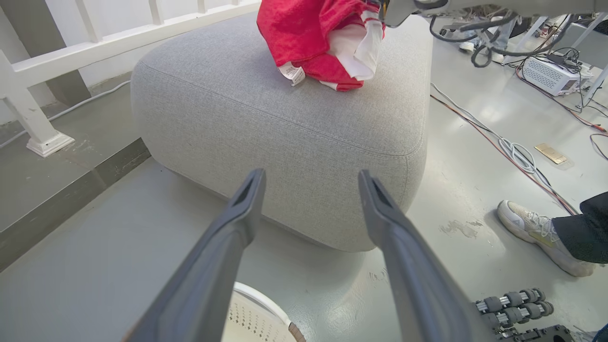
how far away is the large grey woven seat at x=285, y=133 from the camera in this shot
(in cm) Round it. Estimated at 33 centimeters.
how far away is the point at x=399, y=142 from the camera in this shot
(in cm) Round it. Estimated at 32 centimeters.
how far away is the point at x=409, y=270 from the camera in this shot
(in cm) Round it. Estimated at 6 centimeters.
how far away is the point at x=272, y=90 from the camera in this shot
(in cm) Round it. Estimated at 35 centimeters.
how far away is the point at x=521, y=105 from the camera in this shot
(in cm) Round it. Estimated at 140 centimeters.
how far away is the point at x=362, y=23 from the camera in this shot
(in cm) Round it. Estimated at 30 centimeters.
